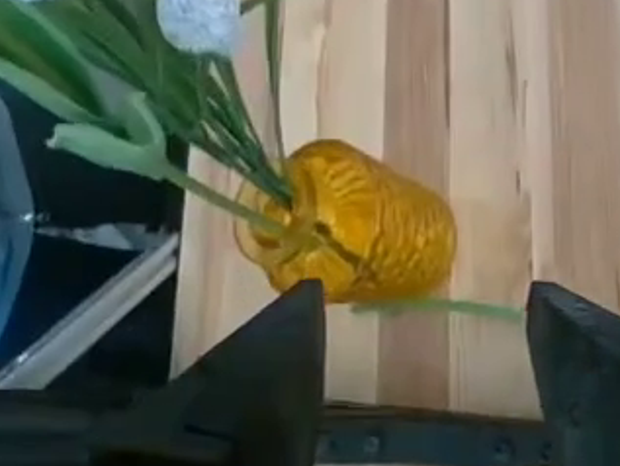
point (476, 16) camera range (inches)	12.5
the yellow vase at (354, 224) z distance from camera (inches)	10.2
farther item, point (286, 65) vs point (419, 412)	point (286, 65)
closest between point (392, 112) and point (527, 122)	point (527, 122)
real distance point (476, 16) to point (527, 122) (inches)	2.7
